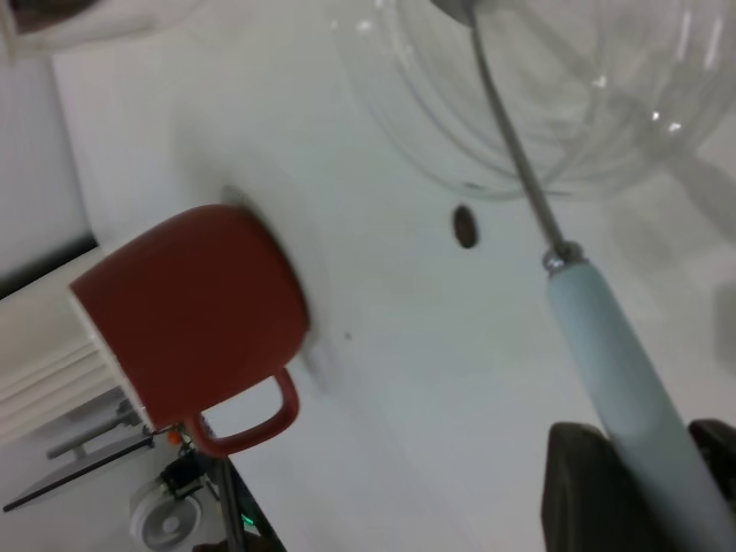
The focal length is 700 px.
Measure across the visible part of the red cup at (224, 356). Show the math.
True span ≈ 12.6 cm
Edges: (148, 230), (272, 437)
Span in the image = √((272 - 148)² + (437 - 230)²) = 241 px
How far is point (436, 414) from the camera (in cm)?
28.0
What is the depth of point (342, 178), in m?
0.245
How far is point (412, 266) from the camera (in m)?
0.234
